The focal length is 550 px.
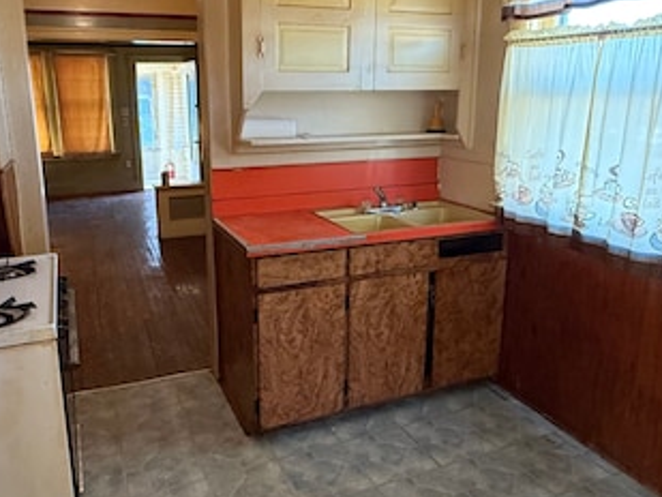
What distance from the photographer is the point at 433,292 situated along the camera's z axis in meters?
2.52

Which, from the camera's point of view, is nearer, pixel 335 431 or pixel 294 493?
pixel 294 493

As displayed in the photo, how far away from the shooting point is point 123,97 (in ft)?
24.6

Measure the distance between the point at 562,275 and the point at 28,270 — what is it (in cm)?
206

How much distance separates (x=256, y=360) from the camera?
2250 millimetres

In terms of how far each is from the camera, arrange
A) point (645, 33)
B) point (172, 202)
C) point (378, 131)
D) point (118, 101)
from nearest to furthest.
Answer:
point (645, 33), point (378, 131), point (172, 202), point (118, 101)

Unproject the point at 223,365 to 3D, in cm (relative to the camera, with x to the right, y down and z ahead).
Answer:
(-55, 58, 276)

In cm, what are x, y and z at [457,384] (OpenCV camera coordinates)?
(60, 65, 277)

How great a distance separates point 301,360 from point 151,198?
19.3 ft

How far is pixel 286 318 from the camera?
225 centimetres

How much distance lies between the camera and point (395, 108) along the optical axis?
2.87 m

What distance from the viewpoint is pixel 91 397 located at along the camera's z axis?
2675 millimetres

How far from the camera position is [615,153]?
6.54 feet

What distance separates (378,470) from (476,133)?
5.26 ft

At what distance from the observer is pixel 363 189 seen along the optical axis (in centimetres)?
288

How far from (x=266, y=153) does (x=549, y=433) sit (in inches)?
69.9

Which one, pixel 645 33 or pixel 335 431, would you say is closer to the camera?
pixel 645 33

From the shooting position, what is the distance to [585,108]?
2.07 metres

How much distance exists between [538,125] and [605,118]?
0.31m

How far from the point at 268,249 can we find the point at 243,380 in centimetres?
66

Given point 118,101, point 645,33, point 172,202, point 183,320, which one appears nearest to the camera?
point 645,33

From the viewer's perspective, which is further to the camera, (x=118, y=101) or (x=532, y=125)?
(x=118, y=101)

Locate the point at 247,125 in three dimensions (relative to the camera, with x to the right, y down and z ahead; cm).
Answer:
(-40, -57, 249)
